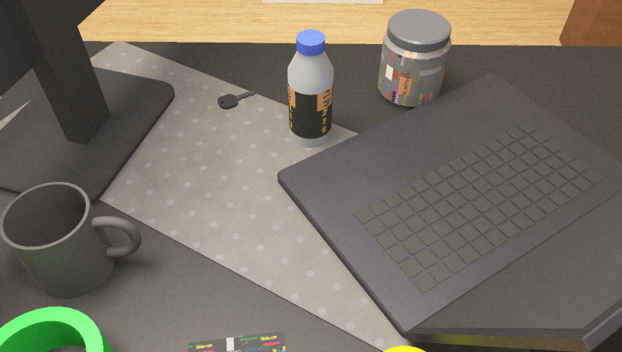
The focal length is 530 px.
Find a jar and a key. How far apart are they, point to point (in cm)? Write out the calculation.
Jar: pixel (414, 56), depth ≈ 62.4 cm
Key: pixel (232, 100), depth ≈ 68.6 cm
Gap in the image plane ≈ 22.8 cm
Depth gap = 68.6 - 62.4 = 6.2 cm
Distance = sqrt(gap in the image plane^2 + depth gap^2) = sqrt(22.8^2 + 6.2^2) = 23.6 cm
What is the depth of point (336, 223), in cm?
54.4
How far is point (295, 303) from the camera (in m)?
0.50
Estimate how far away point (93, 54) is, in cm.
76.1
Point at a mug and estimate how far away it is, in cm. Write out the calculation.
Pixel: (73, 253)
Edges: (24, 191), (107, 277)
Size in the image = sqrt((107 - 24)^2 + (277 - 191)^2) = 120 px
True size ≈ 11.0 cm
Depth = focal length * true size / size in the image = 530 * 11.0 / 120 = 48.6 cm
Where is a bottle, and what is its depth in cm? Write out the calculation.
Pixel: (310, 91)
Edges: (288, 88), (332, 88)
Size in the image = 332 - 288 = 44 px
True size ≈ 4.8 cm
Depth = focal length * true size / size in the image = 530 * 4.8 / 44 = 57.8 cm
